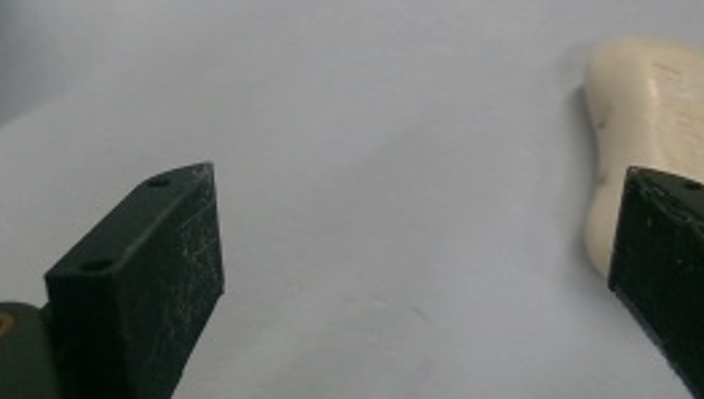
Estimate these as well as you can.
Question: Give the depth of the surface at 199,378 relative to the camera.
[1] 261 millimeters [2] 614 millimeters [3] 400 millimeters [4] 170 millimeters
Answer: 4

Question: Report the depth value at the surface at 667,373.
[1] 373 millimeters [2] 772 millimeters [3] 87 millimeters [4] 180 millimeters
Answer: 4

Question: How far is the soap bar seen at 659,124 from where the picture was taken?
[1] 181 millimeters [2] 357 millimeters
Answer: 1

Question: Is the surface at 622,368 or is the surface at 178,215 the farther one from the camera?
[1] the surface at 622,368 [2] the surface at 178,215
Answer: 1

